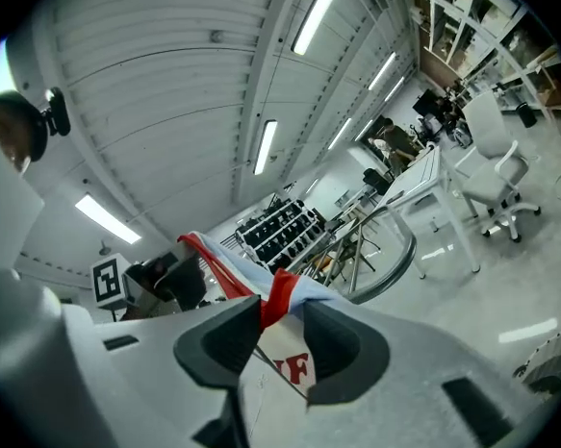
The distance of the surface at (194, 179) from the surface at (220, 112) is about 1.22 m.
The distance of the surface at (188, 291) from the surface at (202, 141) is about 2.29 m.
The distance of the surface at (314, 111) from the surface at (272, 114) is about 1.32 m.
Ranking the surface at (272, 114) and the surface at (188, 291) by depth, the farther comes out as the surface at (272, 114).
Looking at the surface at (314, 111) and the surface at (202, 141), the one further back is the surface at (314, 111).
